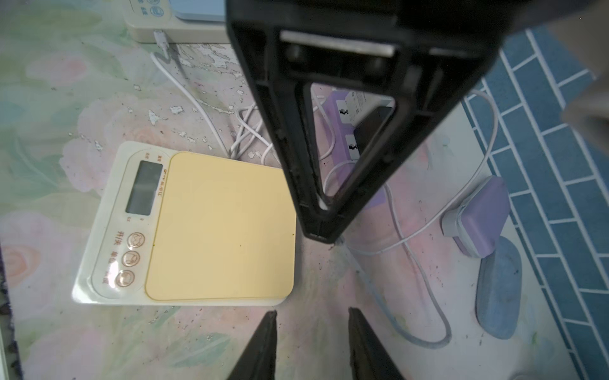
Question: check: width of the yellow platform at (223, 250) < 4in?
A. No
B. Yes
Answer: A

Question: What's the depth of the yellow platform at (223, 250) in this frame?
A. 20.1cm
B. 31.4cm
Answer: A

